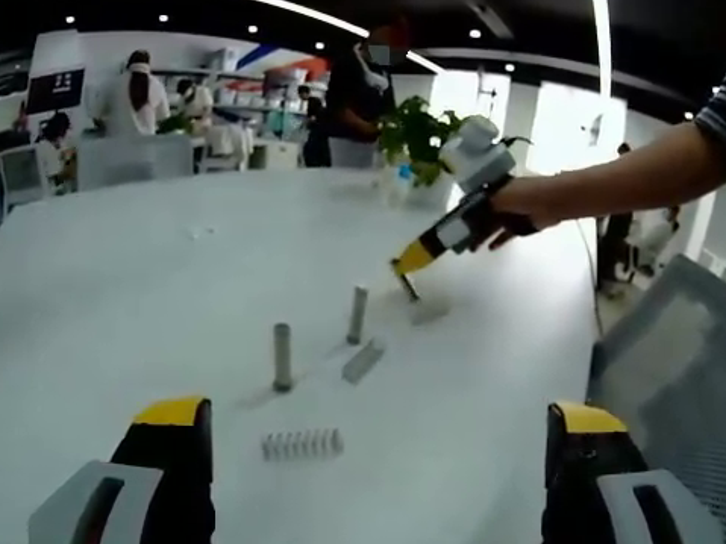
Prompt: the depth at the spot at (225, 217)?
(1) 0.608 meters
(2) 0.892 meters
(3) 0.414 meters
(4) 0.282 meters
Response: 1

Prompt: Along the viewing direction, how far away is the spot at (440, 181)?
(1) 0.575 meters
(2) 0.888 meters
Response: 2

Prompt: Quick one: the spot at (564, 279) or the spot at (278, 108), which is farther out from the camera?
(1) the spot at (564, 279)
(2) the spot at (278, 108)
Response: 2

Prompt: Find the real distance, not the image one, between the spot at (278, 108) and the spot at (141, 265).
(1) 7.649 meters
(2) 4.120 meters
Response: 2

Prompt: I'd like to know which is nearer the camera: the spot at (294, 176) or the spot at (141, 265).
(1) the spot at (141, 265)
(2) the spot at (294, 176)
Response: 1

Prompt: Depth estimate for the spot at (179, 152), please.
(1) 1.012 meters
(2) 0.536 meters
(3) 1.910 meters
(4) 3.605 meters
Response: 1

